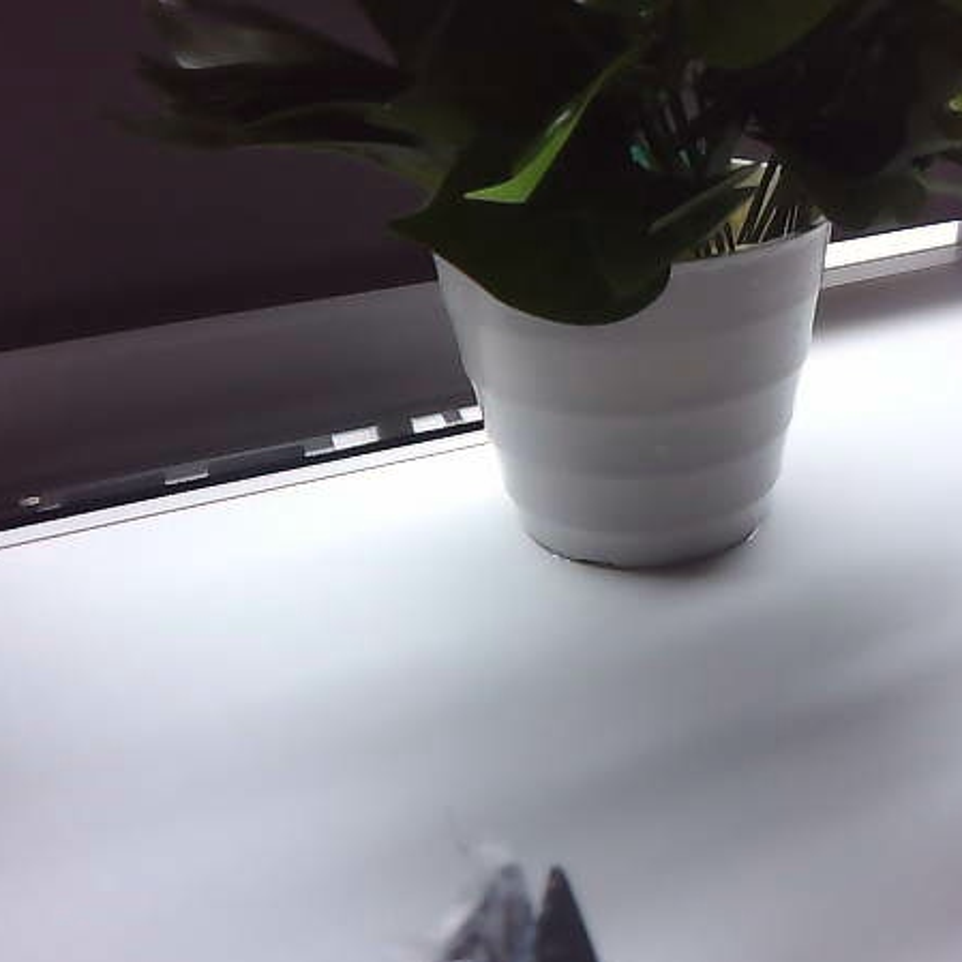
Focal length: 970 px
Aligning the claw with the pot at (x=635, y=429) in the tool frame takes 1 centimeter right and 6 centimeters down.
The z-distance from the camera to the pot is 35 centimeters.
